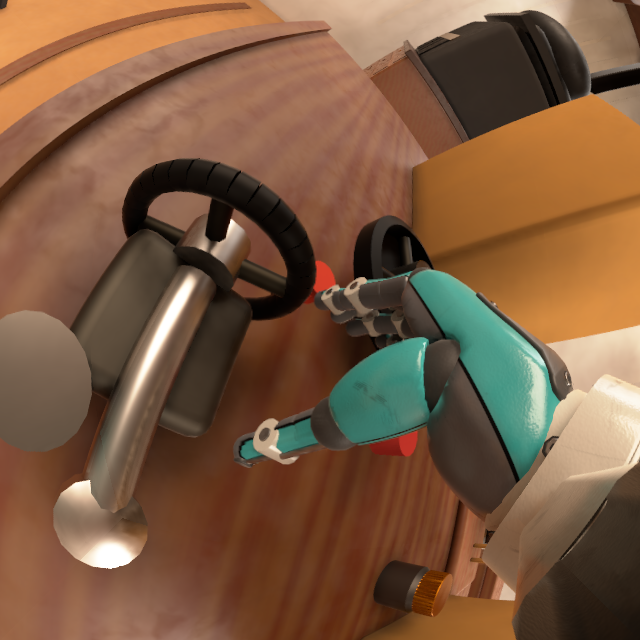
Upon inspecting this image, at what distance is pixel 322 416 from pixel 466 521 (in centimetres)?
67.0

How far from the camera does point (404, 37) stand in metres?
2.33

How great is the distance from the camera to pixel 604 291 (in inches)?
14.66

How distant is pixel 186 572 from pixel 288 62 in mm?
693

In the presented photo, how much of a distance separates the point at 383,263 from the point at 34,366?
304 mm

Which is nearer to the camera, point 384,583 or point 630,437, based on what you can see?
point 630,437

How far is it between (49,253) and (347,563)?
0.40m

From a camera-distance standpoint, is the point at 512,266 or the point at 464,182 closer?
the point at 512,266

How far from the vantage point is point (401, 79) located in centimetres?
157.6

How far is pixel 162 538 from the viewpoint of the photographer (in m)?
0.14

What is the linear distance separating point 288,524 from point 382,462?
16.0cm

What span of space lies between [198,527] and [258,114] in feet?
1.41

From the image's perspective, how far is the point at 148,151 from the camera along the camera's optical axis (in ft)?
0.62

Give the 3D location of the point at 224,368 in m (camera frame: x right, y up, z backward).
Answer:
(-0.051, -0.026, -0.150)

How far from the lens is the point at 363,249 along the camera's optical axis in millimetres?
259

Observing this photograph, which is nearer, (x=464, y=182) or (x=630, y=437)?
(x=630, y=437)

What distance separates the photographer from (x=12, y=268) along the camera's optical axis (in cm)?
10.6

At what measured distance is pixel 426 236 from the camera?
0.52m

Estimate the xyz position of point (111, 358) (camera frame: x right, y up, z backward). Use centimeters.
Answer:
(-9.3, -1.7, -10.6)

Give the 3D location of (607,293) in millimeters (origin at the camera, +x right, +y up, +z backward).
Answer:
(559, 52, -372)

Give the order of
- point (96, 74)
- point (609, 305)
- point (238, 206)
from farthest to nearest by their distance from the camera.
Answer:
point (609, 305), point (96, 74), point (238, 206)

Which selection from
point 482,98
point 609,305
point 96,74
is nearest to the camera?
point 96,74

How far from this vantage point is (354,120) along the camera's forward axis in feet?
1.67
